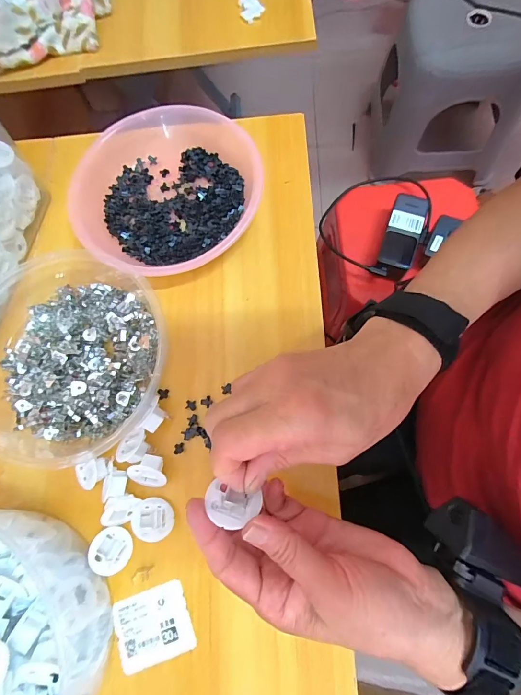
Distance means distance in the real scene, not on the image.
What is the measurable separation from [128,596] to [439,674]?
224 mm

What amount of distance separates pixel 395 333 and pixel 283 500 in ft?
0.455

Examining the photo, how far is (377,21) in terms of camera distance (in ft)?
3.460

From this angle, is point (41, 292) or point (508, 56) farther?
point (508, 56)

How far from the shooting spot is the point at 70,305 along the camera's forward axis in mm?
341

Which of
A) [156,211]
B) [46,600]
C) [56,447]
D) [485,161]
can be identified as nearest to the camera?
[46,600]

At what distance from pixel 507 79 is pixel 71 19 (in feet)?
2.572

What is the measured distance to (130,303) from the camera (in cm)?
33.9

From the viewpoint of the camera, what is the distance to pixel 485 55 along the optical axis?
2.196 ft

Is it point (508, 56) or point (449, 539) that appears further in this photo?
point (508, 56)

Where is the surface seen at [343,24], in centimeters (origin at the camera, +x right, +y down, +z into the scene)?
(25.3, -98.0, 105.4)

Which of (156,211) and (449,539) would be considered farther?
(156,211)

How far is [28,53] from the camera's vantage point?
428 millimetres

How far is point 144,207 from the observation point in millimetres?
376

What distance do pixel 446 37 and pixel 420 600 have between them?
903 millimetres

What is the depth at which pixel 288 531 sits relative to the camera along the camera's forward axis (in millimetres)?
196

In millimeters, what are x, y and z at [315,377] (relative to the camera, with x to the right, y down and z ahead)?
(29, 16, 188)

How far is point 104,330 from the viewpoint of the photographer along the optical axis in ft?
1.110

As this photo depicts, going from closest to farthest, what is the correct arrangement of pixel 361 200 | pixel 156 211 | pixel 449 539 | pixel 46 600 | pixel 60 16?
pixel 449 539 < pixel 46 600 < pixel 156 211 < pixel 60 16 < pixel 361 200

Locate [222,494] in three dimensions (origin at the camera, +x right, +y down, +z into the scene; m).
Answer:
(-0.022, 0.087, 0.210)

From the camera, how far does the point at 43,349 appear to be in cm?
33.0

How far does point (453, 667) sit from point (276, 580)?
100 millimetres

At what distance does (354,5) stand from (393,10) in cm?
11.8
